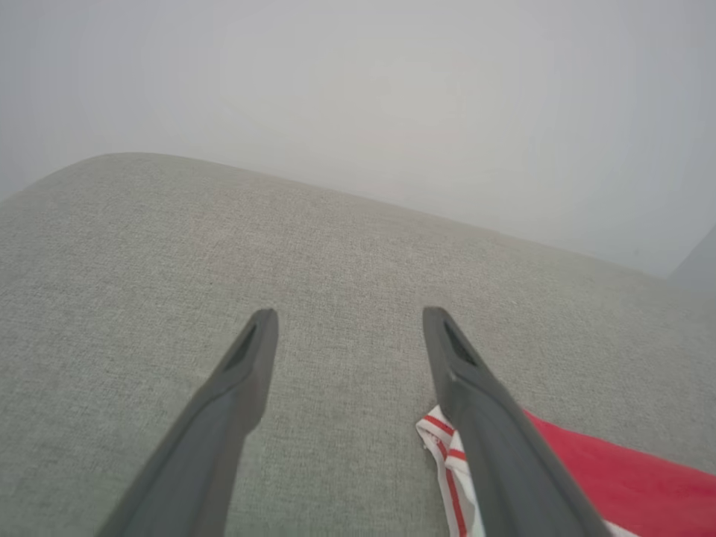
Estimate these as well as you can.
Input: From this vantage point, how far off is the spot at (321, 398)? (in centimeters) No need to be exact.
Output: approximately 20 centimeters
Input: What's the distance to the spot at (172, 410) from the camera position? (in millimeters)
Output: approximately 182 millimeters
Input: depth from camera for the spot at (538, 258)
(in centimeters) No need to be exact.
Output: approximately 36 centimeters
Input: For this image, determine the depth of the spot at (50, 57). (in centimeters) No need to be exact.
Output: approximately 53 centimeters
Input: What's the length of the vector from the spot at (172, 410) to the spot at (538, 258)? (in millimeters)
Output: approximately 336 millimeters
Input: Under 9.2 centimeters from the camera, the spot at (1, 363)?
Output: no
